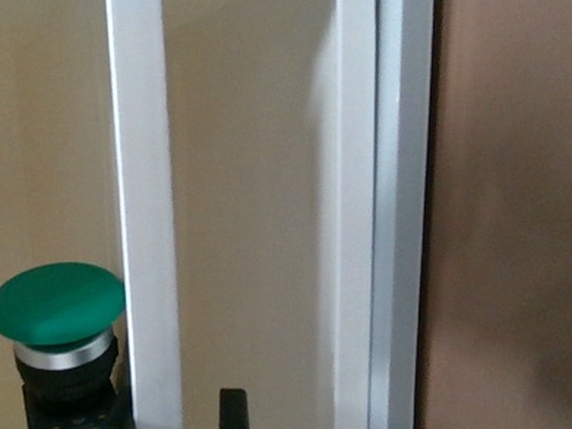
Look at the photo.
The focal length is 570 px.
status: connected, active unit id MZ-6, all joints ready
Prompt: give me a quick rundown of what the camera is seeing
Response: there's a green mushroom-shaped button with a silver collar and black base at the lower left. pale upright bars run up through the view in front of a beige surface, with a brown surface on the right. a small dark piece also pokes up from the bottom edge.

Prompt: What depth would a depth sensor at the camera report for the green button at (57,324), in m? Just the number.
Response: 0.148

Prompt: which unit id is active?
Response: the active unit id is MZ-6.

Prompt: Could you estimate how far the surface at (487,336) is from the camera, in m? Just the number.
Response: 0.160

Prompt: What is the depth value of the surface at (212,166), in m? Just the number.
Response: 0.260

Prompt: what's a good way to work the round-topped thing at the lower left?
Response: press straight down on its top

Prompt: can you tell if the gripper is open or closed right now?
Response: can't tell from this view

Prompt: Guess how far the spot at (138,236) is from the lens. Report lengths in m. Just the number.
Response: 0.134

